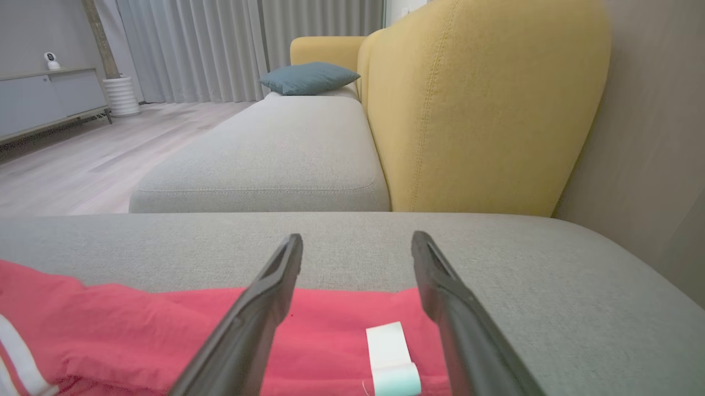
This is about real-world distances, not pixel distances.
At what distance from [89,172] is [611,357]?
2144mm

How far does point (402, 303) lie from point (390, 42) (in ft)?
2.421

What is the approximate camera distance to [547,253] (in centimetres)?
31.5

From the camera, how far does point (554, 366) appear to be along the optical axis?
19.3 cm

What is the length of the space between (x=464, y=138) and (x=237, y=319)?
44.5 cm

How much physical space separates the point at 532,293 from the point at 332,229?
0.227 metres

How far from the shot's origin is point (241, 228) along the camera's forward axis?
0.351 meters

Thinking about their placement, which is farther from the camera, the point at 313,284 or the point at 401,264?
the point at 401,264

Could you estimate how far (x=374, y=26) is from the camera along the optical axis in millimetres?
3027

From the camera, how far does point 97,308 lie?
7.25 inches

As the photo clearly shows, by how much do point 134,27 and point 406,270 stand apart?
4.345 m

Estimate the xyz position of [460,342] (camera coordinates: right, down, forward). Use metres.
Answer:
(0.027, 0.030, 0.067)

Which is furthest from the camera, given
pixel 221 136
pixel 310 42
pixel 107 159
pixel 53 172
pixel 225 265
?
pixel 310 42

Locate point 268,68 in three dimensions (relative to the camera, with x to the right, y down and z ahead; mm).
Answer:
(-1016, -1827, 3238)

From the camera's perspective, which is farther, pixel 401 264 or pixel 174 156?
pixel 174 156

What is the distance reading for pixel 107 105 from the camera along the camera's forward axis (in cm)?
243.8

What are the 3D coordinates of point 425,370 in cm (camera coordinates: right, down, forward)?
(4.5, 9.3, 16.7)

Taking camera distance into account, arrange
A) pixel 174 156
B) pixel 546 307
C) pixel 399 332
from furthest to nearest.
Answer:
pixel 174 156 → pixel 546 307 → pixel 399 332

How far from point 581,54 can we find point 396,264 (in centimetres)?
40.8

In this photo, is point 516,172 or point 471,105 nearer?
point 471,105

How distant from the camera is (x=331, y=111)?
1045 millimetres

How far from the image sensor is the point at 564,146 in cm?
43.8

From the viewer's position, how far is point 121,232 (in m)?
0.343
